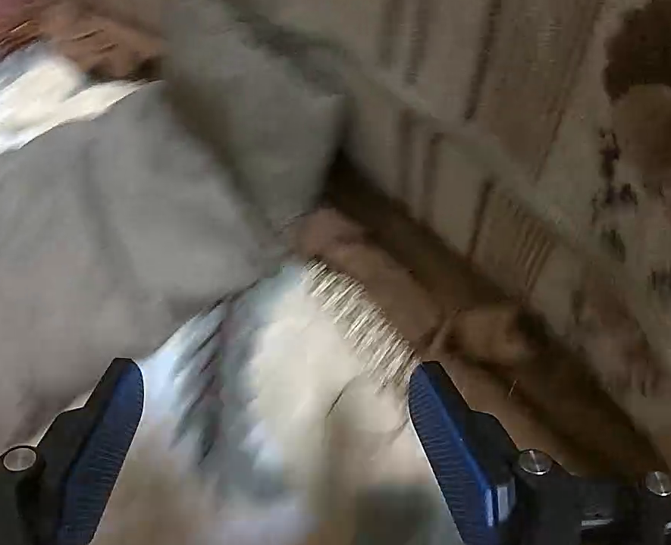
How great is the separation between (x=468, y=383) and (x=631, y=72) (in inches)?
4.93

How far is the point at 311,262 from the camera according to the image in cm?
20.1

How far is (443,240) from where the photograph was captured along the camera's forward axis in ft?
0.608

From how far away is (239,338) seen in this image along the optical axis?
185 mm

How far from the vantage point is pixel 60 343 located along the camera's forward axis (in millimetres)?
164

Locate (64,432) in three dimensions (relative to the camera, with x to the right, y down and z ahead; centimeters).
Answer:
(-5.1, 3.2, 7.5)

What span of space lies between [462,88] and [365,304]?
0.312 feet

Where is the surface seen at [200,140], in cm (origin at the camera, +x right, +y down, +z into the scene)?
(-6.5, -6.4, 21.3)

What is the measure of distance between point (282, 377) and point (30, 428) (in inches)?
4.32

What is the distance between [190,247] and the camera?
19.4 centimetres

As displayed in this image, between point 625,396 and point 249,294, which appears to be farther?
point 249,294

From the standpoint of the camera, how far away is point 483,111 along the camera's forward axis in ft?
0.435

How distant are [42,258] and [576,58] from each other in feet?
0.700

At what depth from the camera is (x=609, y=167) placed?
10.8 centimetres

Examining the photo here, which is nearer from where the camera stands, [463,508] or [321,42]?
[463,508]

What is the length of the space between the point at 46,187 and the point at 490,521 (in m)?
0.231

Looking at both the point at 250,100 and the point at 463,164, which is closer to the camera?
the point at 463,164

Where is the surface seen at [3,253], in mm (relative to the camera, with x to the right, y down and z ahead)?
(-152, -7, 175)

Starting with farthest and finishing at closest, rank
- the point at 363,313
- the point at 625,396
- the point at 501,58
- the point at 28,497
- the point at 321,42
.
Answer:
the point at 363,313 → the point at 321,42 → the point at 625,396 → the point at 501,58 → the point at 28,497

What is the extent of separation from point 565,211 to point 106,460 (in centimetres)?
13.6

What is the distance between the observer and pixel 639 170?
10.0cm

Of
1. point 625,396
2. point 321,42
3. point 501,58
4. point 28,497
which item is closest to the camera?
point 28,497

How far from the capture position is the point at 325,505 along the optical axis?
15.1 cm
